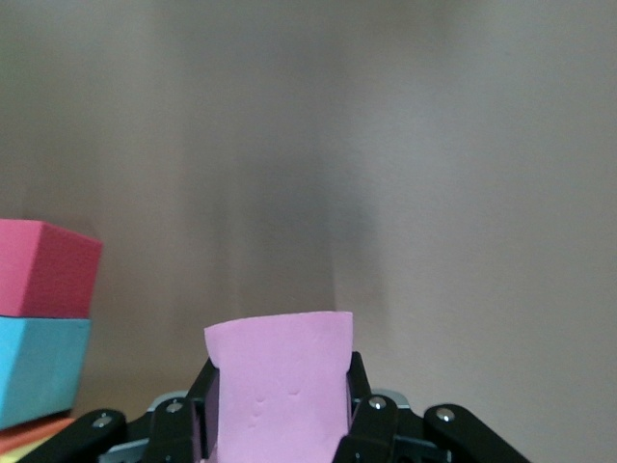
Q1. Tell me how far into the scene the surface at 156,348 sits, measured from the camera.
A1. Around 0.266 m

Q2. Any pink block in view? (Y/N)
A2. Y

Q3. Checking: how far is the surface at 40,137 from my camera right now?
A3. Around 0.326 m

